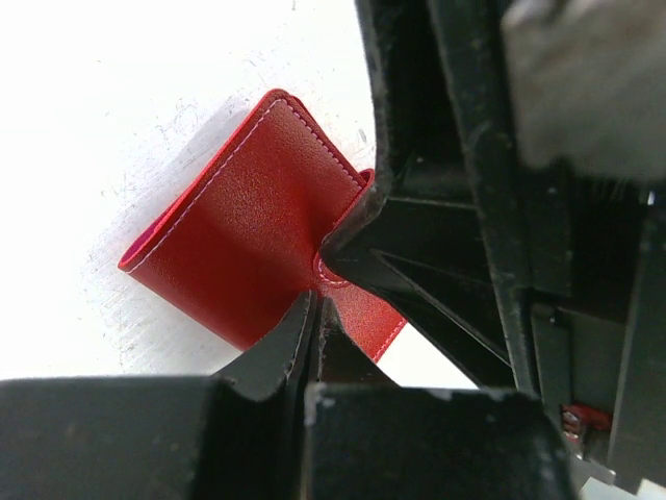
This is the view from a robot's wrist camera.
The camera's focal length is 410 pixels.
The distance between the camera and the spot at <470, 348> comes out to 10.4 cm.
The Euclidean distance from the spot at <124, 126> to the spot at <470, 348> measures 11.5 cm.
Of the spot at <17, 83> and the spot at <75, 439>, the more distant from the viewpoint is the spot at <17, 83>.
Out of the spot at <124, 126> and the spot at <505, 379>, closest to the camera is the spot at <505, 379>.
